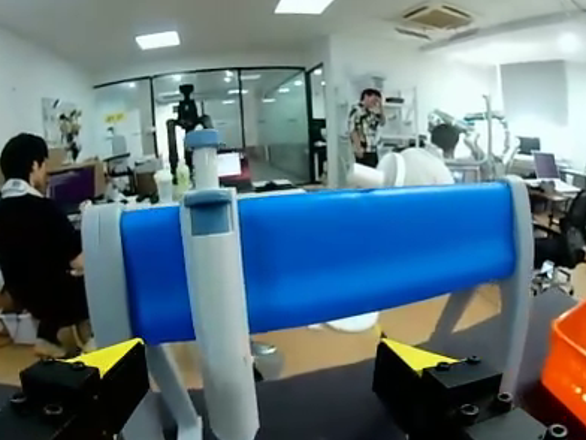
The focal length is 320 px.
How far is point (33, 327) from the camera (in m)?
1.476
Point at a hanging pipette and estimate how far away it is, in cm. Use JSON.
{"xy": [216, 319], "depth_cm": 12.5}
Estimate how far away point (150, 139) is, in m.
5.362
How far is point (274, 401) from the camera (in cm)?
34.3
